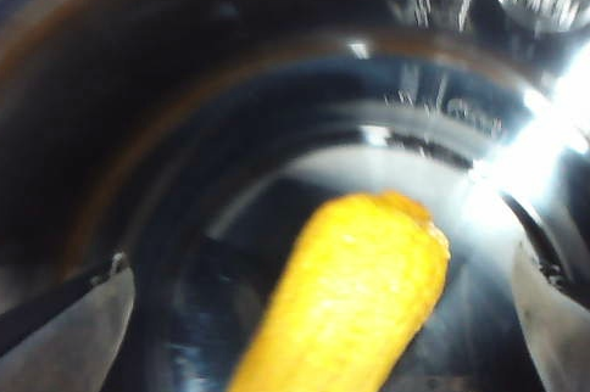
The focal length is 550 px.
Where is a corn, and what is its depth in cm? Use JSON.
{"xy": [341, 313], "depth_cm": 13.9}
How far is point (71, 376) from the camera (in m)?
0.08
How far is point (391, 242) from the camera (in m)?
0.14
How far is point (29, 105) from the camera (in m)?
0.14
